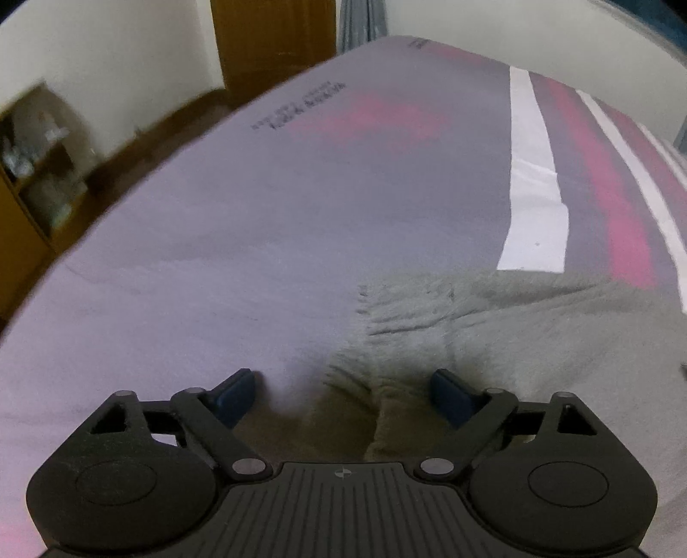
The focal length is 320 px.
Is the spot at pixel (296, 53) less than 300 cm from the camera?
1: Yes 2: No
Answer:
1
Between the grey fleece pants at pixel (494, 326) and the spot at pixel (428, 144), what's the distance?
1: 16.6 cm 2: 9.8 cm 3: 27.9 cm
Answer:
1
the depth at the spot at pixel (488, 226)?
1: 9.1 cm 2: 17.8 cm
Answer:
2
